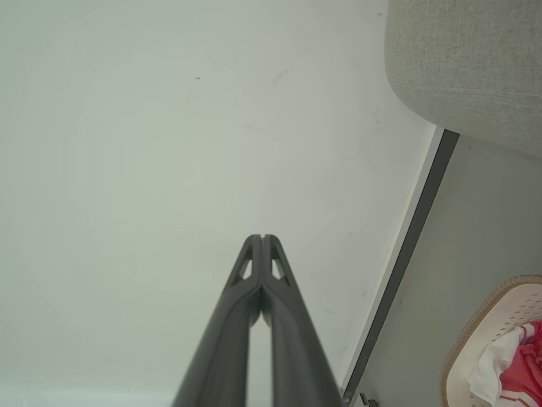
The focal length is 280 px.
distance the basket seen at (493, 316) to the seat seen at (515, 74) = 34.4 cm
the basket seen at (493, 316) distance to camera = 37.0 cm
front-most of pixel (445, 47), the seat seen at (515, 74) = the seat seen at (515, 74)
camera depth of pixel (355, 183) = 68.0 cm
viewer distance to pixel (126, 99) = 57.3 cm
lens-to-pixel (485, 163) distance = 58.1 cm
3D distance between pixel (355, 183) and pixel (109, 199) = 59.9 cm
